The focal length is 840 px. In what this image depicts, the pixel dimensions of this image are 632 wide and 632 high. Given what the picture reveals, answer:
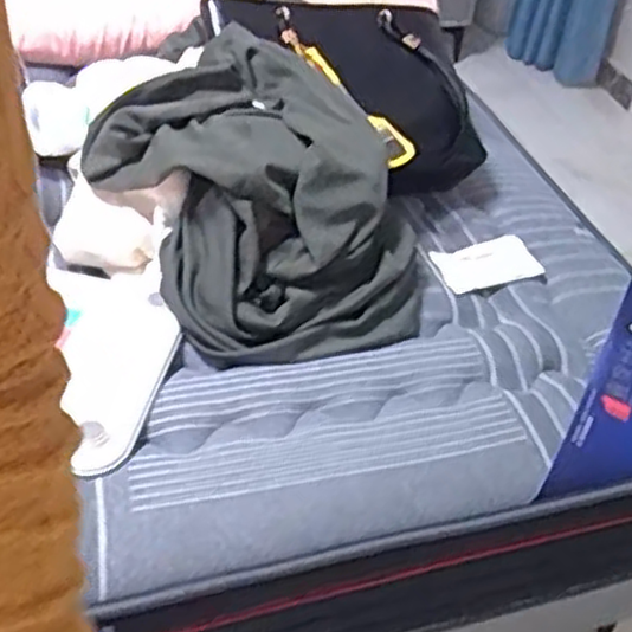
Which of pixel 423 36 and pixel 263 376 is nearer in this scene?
pixel 263 376

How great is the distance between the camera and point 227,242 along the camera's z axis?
2.902ft

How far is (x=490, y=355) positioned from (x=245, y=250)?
298mm

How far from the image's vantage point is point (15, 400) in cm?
28.3

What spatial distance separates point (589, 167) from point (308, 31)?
1416 mm

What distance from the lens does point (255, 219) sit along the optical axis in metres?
0.89

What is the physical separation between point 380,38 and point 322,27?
0.10m

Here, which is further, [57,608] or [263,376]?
[263,376]

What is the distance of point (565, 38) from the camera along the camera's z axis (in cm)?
272.8

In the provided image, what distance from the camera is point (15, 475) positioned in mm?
283

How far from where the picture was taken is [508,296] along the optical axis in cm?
102.4

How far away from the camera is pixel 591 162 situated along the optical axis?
2.31 m

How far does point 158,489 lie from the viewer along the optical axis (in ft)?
2.54

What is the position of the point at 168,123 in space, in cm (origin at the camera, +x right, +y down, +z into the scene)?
(-16.6, -21.7, 94.7)

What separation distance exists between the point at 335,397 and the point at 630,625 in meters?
0.64

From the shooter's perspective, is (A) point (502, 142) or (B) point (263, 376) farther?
(A) point (502, 142)

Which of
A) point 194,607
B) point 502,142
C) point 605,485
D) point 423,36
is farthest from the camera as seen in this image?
point 502,142

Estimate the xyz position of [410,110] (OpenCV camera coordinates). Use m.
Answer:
(0.122, -0.266, 1.081)

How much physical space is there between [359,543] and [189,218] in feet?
1.28

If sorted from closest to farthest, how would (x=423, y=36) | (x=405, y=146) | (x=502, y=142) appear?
(x=405, y=146) → (x=423, y=36) → (x=502, y=142)

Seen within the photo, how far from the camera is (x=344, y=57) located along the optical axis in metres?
1.08

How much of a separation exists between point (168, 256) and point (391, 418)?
11.83 inches

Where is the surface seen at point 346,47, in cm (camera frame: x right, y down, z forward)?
(4.0, -35.5, 110.6)
